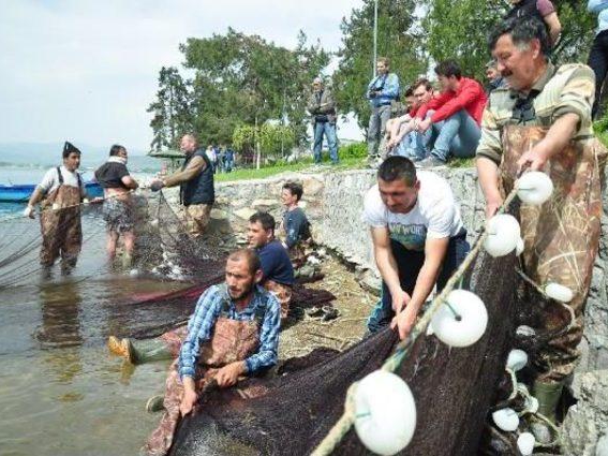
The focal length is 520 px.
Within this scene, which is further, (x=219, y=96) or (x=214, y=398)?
(x=219, y=96)

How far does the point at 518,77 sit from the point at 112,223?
5.38 metres

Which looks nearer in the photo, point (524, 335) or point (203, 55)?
point (524, 335)

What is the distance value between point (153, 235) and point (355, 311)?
2857 millimetres

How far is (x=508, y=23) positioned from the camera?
2615 millimetres

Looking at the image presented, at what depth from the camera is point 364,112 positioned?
27.8m

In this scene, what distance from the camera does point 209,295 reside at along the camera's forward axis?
10.3 feet

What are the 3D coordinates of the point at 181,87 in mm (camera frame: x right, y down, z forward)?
(-11487, -13193, 48792)

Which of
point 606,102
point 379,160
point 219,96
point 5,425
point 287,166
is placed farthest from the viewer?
point 219,96

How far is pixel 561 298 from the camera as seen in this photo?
2.53 m

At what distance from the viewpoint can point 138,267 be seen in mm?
6600

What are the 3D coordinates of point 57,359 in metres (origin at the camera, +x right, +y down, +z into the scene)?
(-2.09, 1.12, 4.37)

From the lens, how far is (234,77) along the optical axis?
43.0 metres

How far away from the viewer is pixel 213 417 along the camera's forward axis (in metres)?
2.71

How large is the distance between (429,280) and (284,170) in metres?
8.85

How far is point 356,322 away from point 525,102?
10.8ft

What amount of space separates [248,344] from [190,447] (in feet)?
2.27

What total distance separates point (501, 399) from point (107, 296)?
4.61 m

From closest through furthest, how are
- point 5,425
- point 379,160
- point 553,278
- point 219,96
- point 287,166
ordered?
point 553,278
point 5,425
point 379,160
point 287,166
point 219,96

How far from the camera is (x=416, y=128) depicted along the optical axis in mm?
6015

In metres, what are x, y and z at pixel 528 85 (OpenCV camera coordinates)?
(1.16, -0.74, 2.73)

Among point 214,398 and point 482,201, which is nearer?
point 214,398

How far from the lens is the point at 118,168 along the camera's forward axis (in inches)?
282
